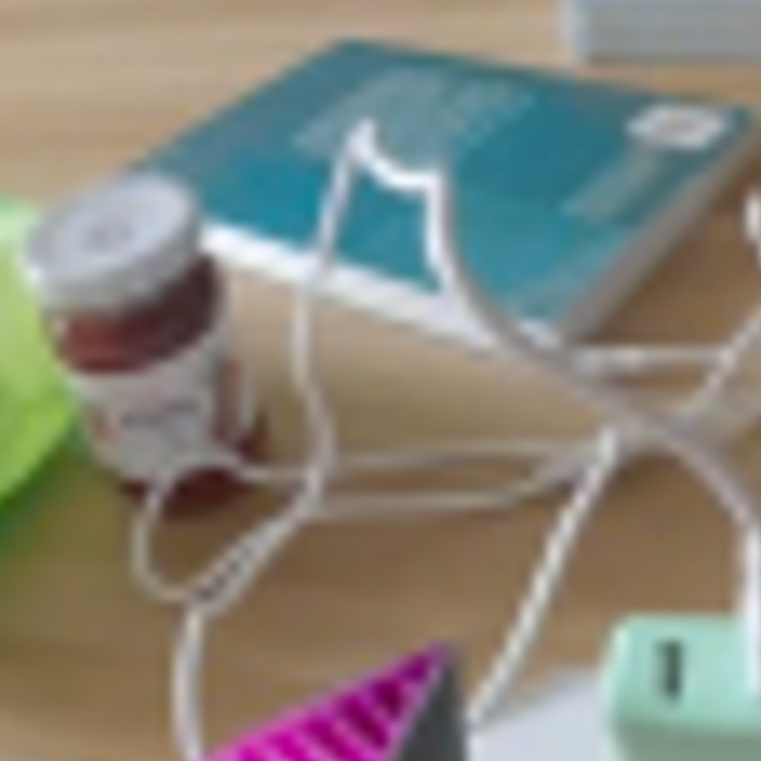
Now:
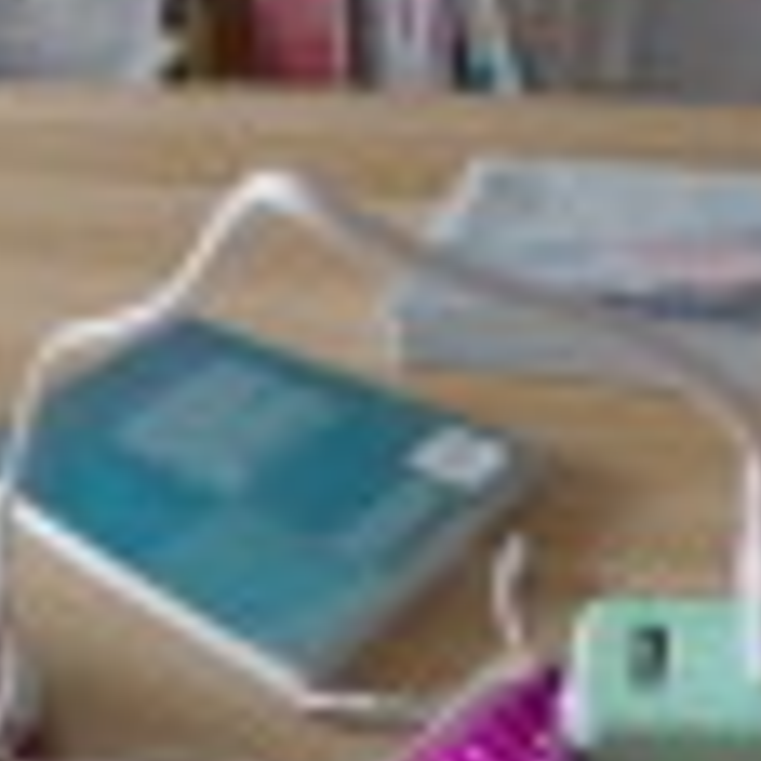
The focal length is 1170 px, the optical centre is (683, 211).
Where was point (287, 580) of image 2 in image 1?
[522, 249]
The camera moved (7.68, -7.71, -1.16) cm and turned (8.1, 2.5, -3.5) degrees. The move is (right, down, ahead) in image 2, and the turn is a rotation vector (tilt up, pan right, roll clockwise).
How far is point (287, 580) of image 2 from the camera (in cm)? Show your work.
Match in image 1: (522, 249)
Lens distortion: too large to triangulate
Depth by eye ~ 42.7 cm
